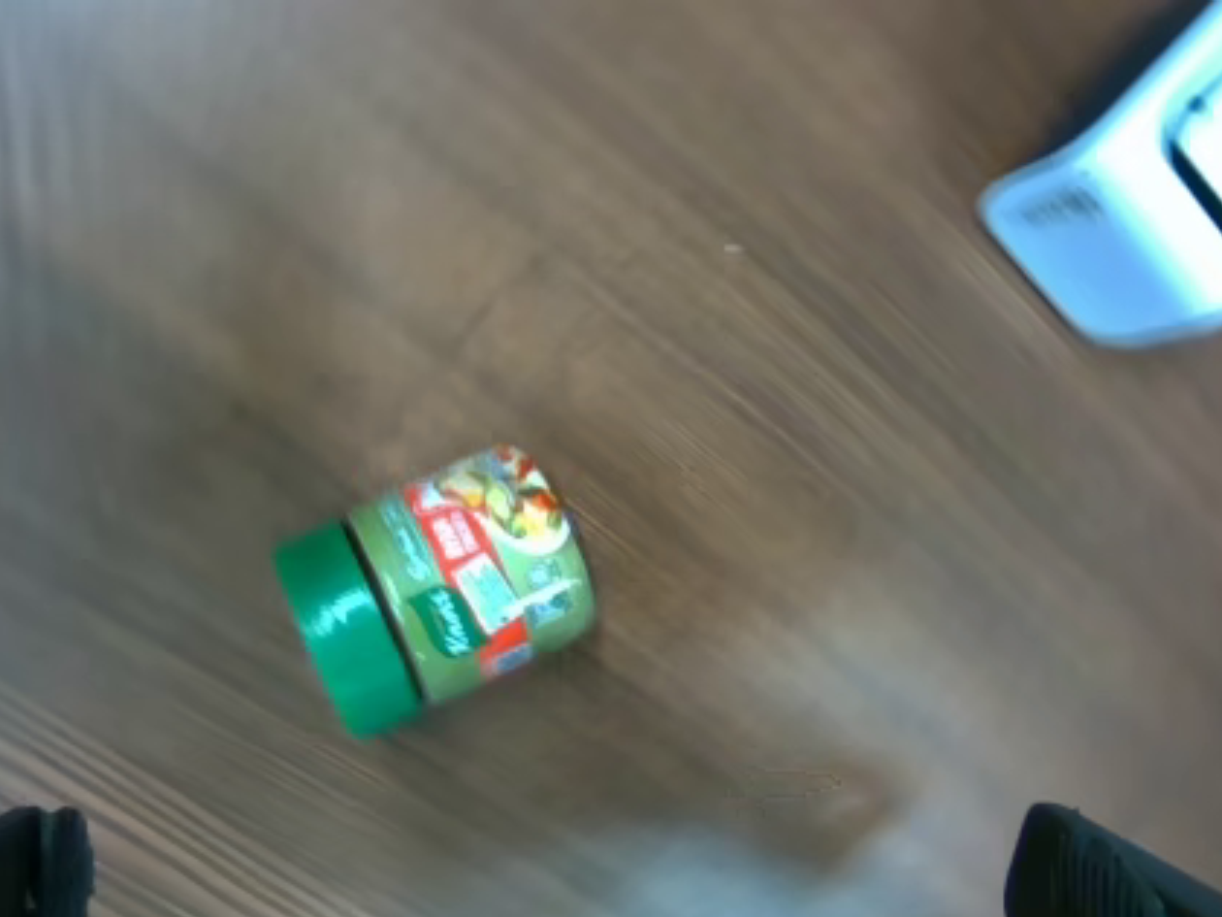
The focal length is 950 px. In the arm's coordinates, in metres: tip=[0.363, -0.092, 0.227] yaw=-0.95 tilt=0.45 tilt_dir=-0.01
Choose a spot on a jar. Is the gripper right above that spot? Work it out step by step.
Jar: pixel (437, 586)
Where the gripper would land: (360, 587)
Gap right in the picture ≈ 0.021 m
Gap up in the picture ≈ 0.001 m
Picture right, in the arm's axes = (cos(yaw), sin(yaw)) = (cos(-0.95), sin(-0.95)) = (0.582, -0.813)
Picture up, in the arm's axes = (-sin(yaw), cos(yaw)) = (0.813, 0.582)
Move = gap right × picture right + gap up × picture up = 0.021 × (0.582, -0.813) + 0.001 × (0.813, 0.582) = (0.013, -0.016) m
New position = tip + move = (0.363, -0.092) + (0.013, -0.016) = (0.376, -0.108) m
Length of the move = √(0.013² + (-0.016)²) = 0.021 m
Lined up (within 0.02 m)? 0.021 ≥ 0.02, so no
